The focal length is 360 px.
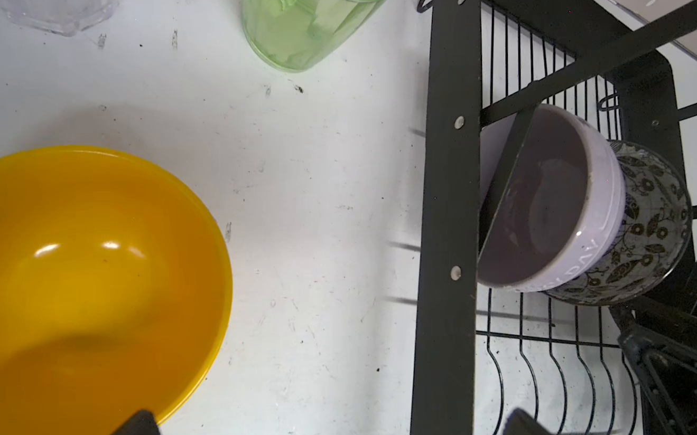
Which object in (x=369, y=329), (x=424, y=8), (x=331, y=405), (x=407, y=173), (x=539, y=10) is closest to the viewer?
(x=331, y=405)

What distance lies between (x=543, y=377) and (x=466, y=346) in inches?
6.67

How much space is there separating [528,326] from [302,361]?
21.1 centimetres

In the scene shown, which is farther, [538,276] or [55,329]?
[538,276]

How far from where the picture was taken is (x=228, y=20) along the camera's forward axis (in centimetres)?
23.8

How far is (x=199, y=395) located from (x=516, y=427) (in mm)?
168

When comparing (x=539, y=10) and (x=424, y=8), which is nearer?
(x=424, y=8)

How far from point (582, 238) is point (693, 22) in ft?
0.31

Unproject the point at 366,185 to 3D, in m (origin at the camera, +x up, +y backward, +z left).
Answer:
(0.023, -0.270, -0.012)

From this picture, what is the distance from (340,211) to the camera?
0.26 meters

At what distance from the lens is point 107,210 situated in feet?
0.53

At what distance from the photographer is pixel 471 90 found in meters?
0.24

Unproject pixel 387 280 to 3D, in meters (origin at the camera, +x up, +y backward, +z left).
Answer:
(-0.044, -0.265, -0.027)

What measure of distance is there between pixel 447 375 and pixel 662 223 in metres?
0.20

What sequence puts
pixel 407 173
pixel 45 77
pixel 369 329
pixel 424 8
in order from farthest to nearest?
pixel 424 8
pixel 407 173
pixel 369 329
pixel 45 77

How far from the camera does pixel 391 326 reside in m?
0.26

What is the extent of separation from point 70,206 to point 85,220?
0.01 m

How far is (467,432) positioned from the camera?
193mm

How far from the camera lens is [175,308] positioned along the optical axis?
17.3cm

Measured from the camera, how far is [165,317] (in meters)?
0.17

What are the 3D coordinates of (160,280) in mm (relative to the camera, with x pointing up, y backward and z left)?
(-31, -181, 99)

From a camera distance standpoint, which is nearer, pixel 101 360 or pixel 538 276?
pixel 101 360

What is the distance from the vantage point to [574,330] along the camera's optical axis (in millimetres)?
353
